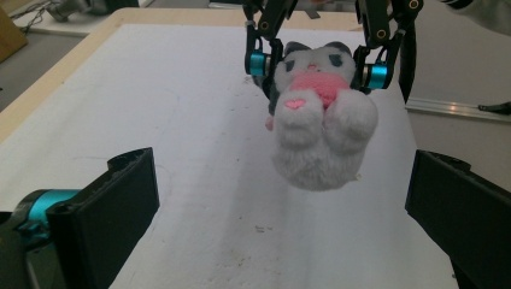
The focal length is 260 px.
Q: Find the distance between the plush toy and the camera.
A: 4.6 in.
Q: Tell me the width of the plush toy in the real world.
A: 1.8 in or so.
